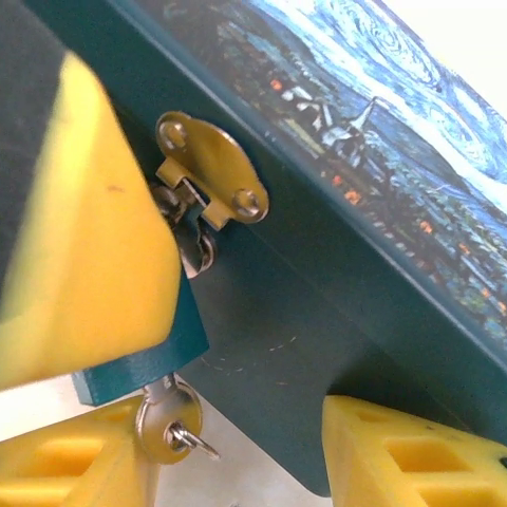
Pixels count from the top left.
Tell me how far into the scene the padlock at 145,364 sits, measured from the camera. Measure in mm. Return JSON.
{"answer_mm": 66}

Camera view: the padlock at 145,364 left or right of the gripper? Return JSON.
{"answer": "left"}

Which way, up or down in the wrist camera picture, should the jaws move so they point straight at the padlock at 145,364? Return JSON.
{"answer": "up"}

